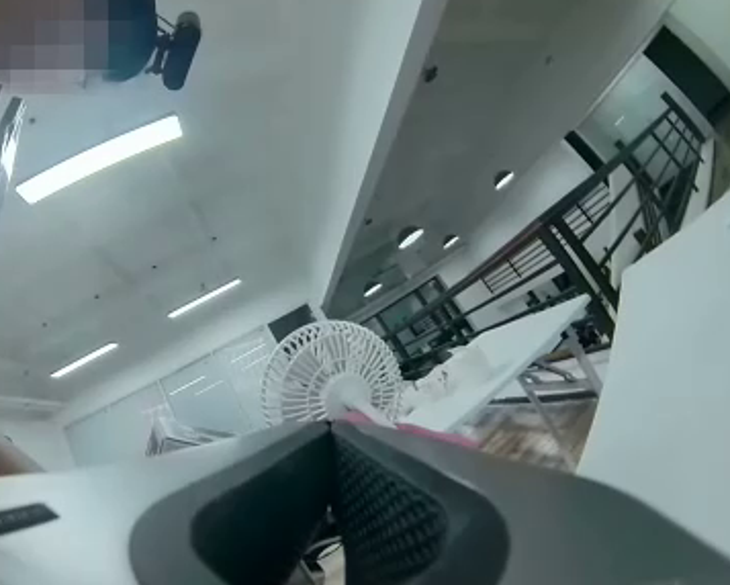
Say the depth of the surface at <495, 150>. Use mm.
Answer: Roughly 5710 mm
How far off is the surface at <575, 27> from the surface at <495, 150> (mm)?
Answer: Roughly 2737 mm
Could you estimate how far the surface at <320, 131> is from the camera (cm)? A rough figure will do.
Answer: Roughly 262 cm
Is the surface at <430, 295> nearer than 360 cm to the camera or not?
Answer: No
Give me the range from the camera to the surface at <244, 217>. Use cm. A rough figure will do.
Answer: Roughly 441 cm
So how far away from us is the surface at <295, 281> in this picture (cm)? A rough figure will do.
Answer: Roughly 568 cm
